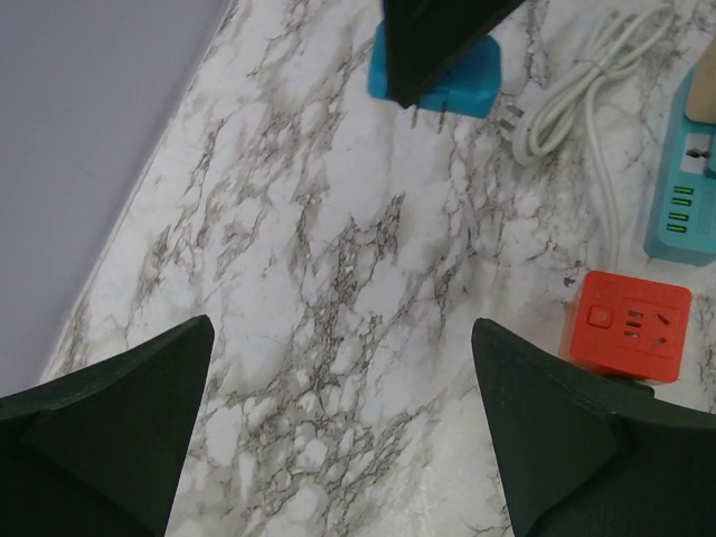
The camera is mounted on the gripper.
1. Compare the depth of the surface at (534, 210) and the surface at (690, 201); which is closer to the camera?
Of the surface at (690, 201) and the surface at (534, 210), the one nearer the lens is the surface at (690, 201).
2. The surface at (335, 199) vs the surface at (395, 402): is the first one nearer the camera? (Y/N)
N.
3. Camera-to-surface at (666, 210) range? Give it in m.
In this image, the depth of the surface at (666, 210) is roughly 0.330 m.
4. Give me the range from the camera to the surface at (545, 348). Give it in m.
From where the picture was taken, the surface at (545, 348) is about 0.361 m away.
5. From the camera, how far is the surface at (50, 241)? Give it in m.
The camera sees the surface at (50, 241) at a depth of 0.481 m.
